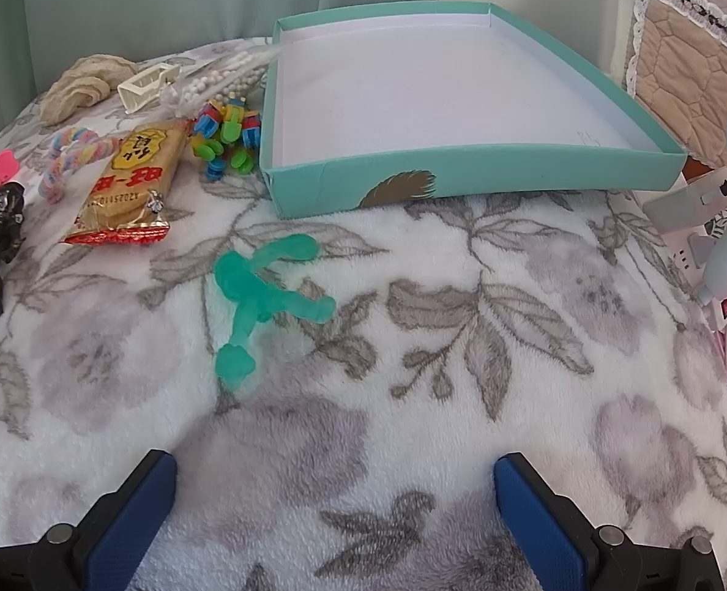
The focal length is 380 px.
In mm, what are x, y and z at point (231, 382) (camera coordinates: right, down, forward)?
(-42, 27, 114)

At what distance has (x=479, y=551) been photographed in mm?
86

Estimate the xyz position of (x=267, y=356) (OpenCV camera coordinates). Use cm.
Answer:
(-3.2, 2.0, 12.0)

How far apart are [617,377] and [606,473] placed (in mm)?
41

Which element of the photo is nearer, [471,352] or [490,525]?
[490,525]

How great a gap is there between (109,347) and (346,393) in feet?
0.299

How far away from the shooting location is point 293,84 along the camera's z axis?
9.82 inches

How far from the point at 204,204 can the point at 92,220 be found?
0.182 feet

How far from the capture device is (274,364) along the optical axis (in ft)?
0.389

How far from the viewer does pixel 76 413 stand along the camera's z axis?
10.0 centimetres

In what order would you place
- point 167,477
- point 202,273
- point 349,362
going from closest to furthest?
1. point 167,477
2. point 349,362
3. point 202,273

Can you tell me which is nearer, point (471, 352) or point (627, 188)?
point (471, 352)

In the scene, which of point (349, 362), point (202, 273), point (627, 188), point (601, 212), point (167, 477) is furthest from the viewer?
point (601, 212)

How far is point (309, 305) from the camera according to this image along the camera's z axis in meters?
0.132

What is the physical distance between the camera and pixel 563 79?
0.240 metres

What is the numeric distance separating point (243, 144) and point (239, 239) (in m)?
0.064

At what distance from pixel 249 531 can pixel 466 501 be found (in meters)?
0.063

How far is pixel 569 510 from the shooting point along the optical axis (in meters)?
0.069

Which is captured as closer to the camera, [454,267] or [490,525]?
[490,525]

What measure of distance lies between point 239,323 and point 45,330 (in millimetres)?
94

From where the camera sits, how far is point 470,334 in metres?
0.131

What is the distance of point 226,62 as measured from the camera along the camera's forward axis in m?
0.199

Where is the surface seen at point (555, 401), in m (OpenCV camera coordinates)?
(0.068, 0.035, 0.117)
